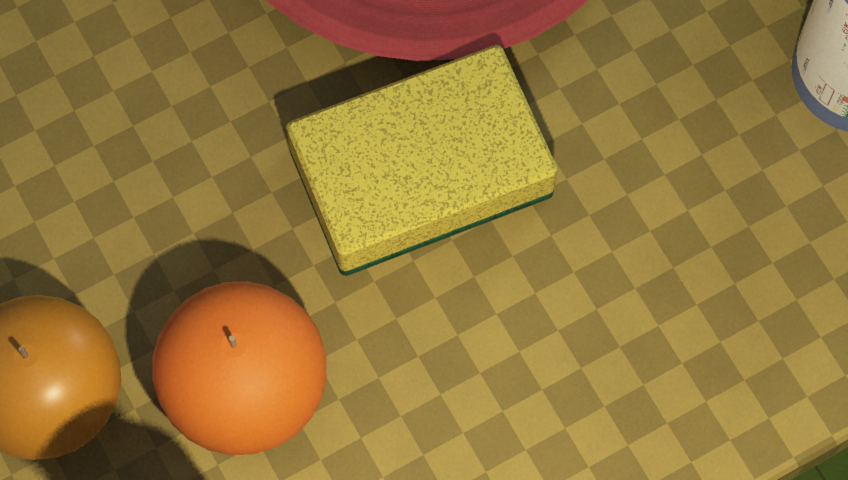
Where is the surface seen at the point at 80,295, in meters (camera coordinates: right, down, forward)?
(-0.156, 0.025, 1.004)

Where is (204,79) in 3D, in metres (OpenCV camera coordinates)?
(-0.103, -0.075, 1.040)

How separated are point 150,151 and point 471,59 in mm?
155

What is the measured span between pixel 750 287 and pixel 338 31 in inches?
8.76

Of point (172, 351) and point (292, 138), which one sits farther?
point (292, 138)

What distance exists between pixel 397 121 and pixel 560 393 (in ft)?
0.466

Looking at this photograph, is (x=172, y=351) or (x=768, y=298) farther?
(x=768, y=298)

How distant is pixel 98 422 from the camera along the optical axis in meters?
0.946

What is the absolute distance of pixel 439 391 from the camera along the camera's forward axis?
0.990m

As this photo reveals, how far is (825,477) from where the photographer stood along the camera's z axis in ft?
6.202

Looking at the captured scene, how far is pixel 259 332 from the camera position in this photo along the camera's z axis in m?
0.928

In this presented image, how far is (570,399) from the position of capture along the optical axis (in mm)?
989

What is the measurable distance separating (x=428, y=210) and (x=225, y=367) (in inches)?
4.87

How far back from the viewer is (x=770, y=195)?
102.1cm

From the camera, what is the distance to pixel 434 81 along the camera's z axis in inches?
39.53

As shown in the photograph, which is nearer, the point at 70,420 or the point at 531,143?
the point at 70,420

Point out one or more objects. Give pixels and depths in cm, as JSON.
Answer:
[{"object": "sponge", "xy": [421, 159], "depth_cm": 99.2}]

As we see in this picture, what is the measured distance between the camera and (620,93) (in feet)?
3.405
